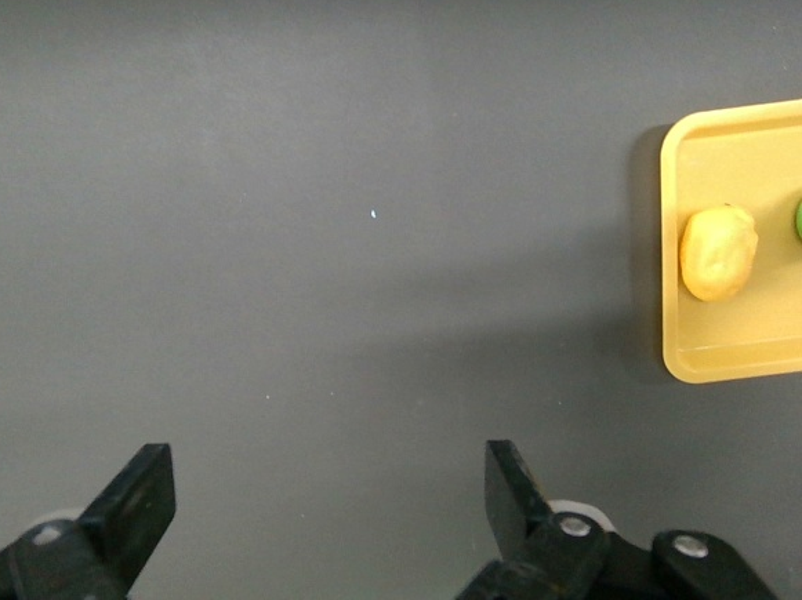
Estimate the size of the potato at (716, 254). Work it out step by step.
Physical size ≈ 9.0 cm
Opposite edges: (705, 299), (729, 204)
Size in the image = sqrt((729 - 705)^2 + (299 - 204)^2) = 98 px
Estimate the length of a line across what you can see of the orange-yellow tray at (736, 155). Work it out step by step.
Physical size ≈ 26.0 cm
Opposite edges: (731, 109), (731, 378)
Size in the image = 378 - 109 = 269 px
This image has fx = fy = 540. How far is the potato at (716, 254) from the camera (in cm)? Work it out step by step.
Depth = focal length * physical size / size in the image = 540 * 9.0 / 98 = 49.6 cm
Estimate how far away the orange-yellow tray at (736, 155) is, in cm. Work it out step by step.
Depth = focal length * physical size / size in the image = 540 * 26.0 / 269 = 52.2 cm
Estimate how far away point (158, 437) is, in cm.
56.1
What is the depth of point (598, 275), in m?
0.533
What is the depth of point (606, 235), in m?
0.525
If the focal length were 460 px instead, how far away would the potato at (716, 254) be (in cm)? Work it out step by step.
Depth = focal length * physical size / size in the image = 460 * 9.0 / 98 = 42.2 cm
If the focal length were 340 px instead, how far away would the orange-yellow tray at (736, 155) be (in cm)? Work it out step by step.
Depth = focal length * physical size / size in the image = 340 * 26.0 / 269 = 32.9 cm
